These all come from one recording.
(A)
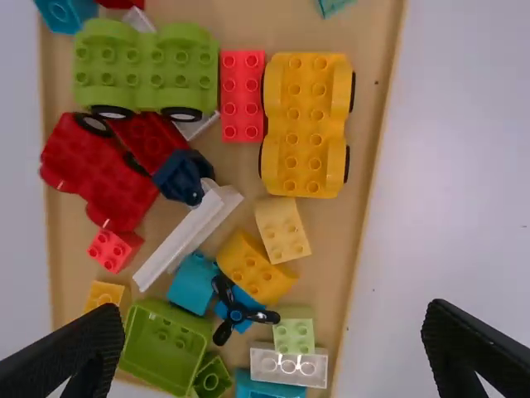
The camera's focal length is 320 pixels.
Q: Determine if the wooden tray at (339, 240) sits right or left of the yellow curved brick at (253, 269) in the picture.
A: right
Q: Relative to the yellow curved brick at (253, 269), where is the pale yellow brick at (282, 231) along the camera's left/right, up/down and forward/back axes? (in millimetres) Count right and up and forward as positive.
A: (21, 30, -8)
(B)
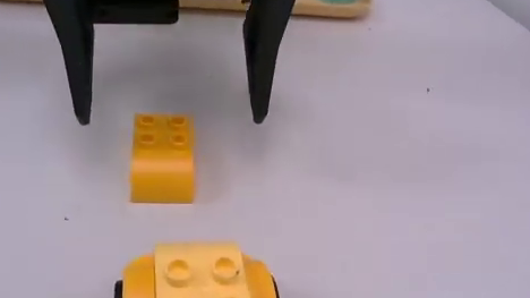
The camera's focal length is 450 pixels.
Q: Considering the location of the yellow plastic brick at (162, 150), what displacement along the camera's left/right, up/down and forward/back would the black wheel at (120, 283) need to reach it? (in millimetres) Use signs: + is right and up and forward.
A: (8, 52, 66)
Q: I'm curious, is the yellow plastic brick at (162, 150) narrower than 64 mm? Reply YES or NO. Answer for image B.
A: YES.
